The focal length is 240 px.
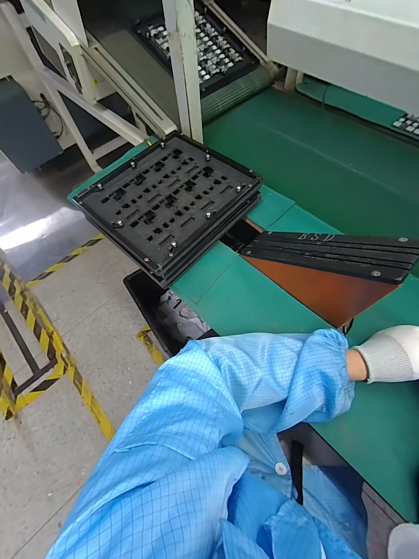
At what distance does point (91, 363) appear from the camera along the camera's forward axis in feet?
3.542

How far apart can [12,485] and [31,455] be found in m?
0.103

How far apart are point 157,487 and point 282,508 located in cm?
18.2

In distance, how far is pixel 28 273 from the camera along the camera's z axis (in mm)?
1309

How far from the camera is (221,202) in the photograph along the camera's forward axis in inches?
18.23

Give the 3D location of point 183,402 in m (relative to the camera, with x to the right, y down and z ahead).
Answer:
(-0.027, 0.129, 0.247)

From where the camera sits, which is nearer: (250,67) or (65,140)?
(250,67)

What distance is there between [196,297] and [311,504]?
41.9 cm

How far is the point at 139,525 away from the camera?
0.385 feet

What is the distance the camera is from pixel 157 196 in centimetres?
48.9

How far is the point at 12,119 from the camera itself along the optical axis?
127.0 centimetres

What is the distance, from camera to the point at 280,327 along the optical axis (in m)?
0.423

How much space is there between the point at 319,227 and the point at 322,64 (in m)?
0.294

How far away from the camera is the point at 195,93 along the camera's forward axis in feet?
1.694

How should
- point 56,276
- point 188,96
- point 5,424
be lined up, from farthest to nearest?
1. point 56,276
2. point 5,424
3. point 188,96

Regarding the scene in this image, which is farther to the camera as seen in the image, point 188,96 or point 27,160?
point 27,160

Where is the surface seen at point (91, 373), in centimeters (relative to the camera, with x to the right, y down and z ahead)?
(-53.2, 42.4, 106.2)

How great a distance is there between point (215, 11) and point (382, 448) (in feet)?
3.765

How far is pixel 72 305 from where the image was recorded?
1.214m

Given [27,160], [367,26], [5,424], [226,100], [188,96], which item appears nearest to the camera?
[367,26]

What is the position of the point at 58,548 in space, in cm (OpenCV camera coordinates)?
(-7.1, 12.7, 11.1)

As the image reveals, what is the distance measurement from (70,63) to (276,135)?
66.3 centimetres
